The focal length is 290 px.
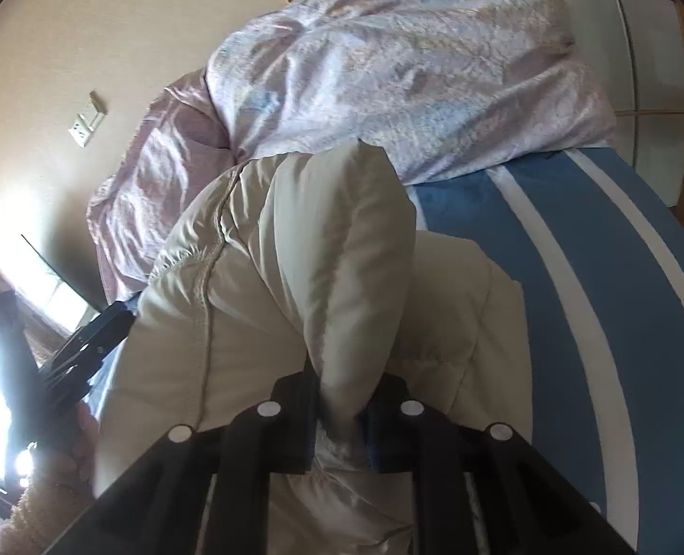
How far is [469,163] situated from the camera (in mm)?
334

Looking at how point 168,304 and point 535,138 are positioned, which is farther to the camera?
point 535,138

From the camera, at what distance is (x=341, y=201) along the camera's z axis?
0.326 ft

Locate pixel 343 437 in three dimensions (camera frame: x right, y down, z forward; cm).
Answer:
(0.0, 5.3, 8.7)

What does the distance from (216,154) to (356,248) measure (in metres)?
0.470

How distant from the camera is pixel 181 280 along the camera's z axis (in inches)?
6.96

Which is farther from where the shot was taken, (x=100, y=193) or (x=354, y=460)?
(x=100, y=193)

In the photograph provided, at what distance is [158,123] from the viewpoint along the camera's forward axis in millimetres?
415

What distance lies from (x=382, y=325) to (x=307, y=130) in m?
0.351

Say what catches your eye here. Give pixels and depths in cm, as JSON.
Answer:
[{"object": "jacket", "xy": [342, 257], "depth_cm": 9.5}]

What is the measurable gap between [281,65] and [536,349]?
430mm

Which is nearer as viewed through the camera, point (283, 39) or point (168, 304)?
point (168, 304)

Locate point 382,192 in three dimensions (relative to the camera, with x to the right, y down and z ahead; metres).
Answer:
(0.014, -0.030, 0.098)

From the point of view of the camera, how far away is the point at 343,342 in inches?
3.50

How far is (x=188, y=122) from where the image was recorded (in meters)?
0.408

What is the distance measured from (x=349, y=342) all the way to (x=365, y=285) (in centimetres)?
1.8

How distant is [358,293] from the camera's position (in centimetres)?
9.0

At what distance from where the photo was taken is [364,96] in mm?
301
